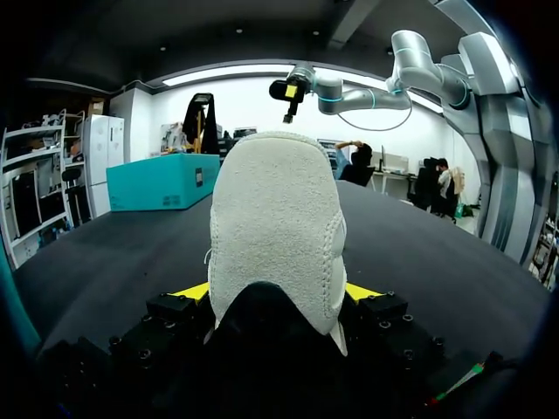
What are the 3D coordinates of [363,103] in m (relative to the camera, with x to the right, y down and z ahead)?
(0.360, -0.465, 0.614)

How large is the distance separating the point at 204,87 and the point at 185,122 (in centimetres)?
138.7

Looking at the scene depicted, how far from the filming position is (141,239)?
248 mm

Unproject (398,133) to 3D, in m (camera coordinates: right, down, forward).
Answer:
(2.535, -1.701, 3.001)

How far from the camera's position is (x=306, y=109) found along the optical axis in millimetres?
2899

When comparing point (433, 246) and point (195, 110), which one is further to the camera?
point (195, 110)

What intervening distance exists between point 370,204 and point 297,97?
0.387 m

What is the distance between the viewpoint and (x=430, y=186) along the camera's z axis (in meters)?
2.305

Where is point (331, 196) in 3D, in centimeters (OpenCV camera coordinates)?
(2.1, -0.7, 7.1)

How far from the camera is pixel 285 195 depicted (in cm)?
6.9

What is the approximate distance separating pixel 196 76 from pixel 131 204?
324.1cm

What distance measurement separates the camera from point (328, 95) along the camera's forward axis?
1.894 ft

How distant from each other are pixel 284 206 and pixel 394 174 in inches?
137.07

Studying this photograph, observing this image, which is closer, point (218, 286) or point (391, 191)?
point (218, 286)

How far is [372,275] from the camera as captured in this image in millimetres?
172

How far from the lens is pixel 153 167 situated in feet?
1.247

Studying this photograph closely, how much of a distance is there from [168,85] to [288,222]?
3895 millimetres

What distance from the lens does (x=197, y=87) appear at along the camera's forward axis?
2.714 metres

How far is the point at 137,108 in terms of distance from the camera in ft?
7.550

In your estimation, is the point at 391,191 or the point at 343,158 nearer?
the point at 343,158

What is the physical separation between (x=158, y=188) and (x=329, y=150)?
10.046 feet

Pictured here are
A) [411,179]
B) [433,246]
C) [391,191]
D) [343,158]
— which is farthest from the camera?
[391,191]

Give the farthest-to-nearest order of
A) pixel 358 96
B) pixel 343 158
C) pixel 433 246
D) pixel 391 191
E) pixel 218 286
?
pixel 391 191
pixel 343 158
pixel 358 96
pixel 433 246
pixel 218 286
